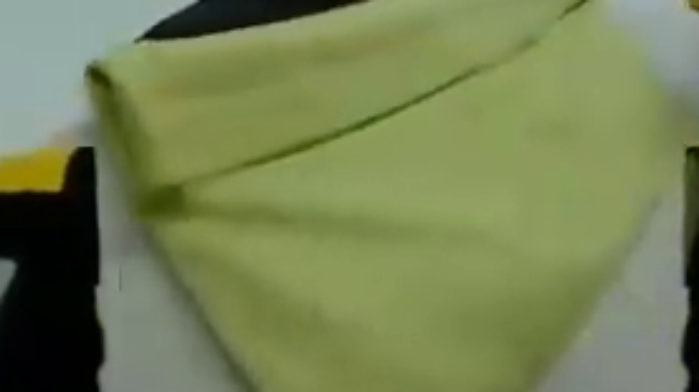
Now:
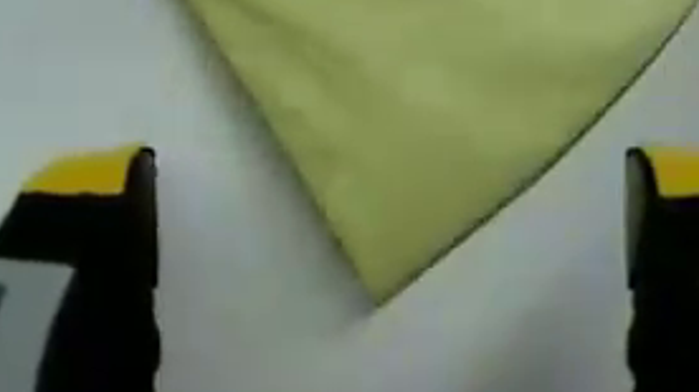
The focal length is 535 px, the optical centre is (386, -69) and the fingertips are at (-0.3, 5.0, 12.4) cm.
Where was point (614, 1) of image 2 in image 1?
[587, 213]
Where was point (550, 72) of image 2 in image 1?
[524, 295]
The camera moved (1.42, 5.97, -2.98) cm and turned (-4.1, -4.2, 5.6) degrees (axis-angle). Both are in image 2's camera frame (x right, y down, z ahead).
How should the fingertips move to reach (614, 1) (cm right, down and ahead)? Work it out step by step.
Same point in image 1: (587, 213)
Lens distortion: too large to triangulate
Depth: about 27.5 cm
Right of the camera: about 12.6 cm
Down from the camera: about 3.8 cm
From the fingertips = (right, down, depth) - fingertips = (12.6, 3.8, 27.5) - (-0.3, 5.0, 12.4) = (12.9, -1.2, 15.1) cm
If I closed now, would that point be between the fingertips? no
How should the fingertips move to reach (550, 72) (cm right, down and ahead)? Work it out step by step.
Same point in image 1: (524, 295)
Lens distortion: too large to triangulate
Depth: about 21.1 cm
Right of the camera: about 6.9 cm
Down from the camera: about 5.9 cm
From the fingertips = (right, down, depth) - fingertips = (6.9, 5.9, 21.1) - (-0.3, 5.0, 12.4) = (7.2, 0.9, 8.7) cm
If I closed now, would that point be between the fingertips? no
